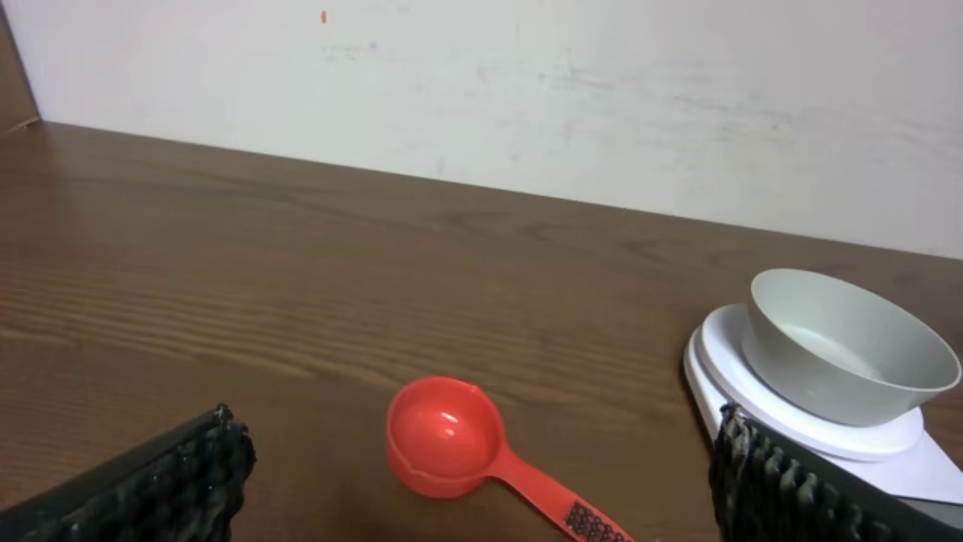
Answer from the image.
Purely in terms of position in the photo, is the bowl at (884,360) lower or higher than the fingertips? higher
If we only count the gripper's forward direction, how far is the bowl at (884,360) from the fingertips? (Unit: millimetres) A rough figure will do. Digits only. 199
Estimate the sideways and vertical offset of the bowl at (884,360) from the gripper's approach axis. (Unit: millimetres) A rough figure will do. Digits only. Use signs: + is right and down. 272, 127
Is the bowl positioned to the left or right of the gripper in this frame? right
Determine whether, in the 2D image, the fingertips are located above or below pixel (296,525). above
